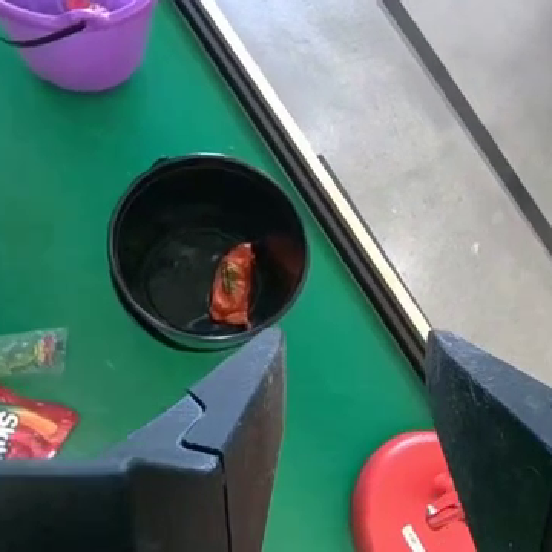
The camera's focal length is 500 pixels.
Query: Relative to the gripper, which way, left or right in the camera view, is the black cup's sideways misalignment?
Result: left
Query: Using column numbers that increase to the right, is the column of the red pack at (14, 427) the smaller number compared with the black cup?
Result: yes
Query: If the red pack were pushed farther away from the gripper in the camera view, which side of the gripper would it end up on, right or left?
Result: left
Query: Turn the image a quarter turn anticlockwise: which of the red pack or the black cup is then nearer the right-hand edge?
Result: the red pack
